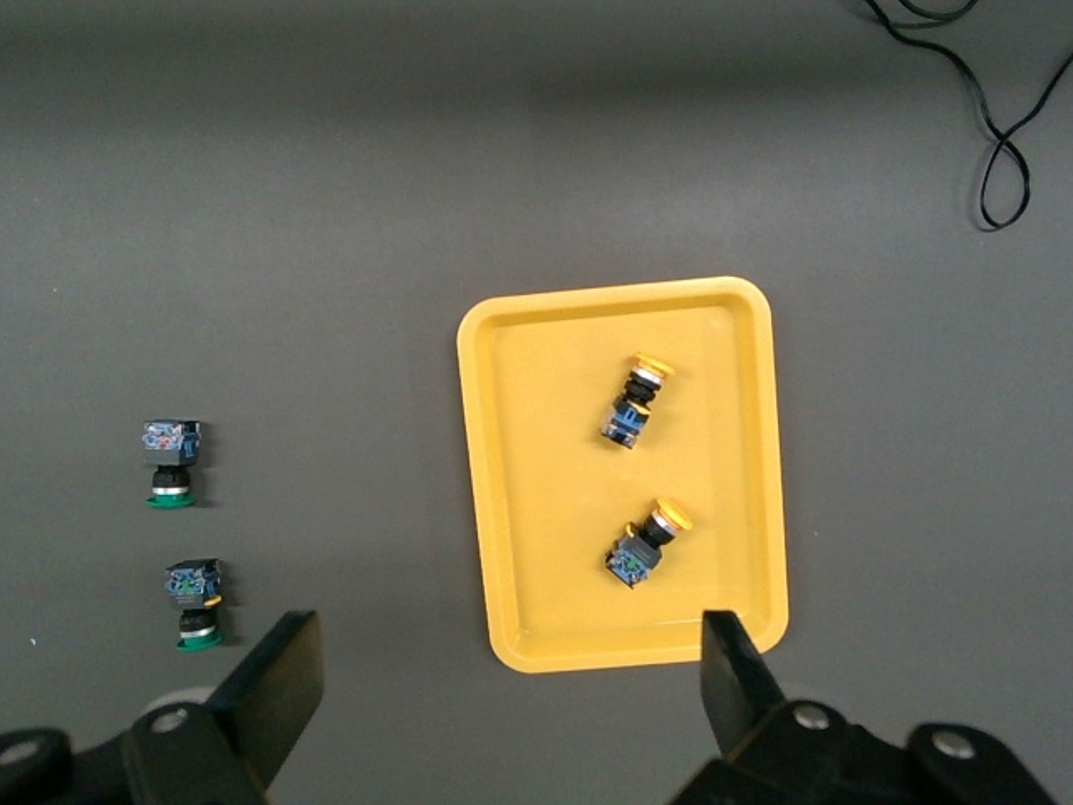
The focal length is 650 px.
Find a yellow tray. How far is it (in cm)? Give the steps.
Location: (545, 359)
Edge pixels: (610, 287), (644, 663)
Apparent span = √((644 − 610)² + (663 − 287)²) = 378 px
Real span ≈ 33.3 cm
Depth = focal length × real span ÷ apparent span = 650 × 33.3 ÷ 378 = 57.3 cm
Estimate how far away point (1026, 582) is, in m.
0.587
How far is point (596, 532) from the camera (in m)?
0.595
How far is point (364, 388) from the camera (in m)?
0.590
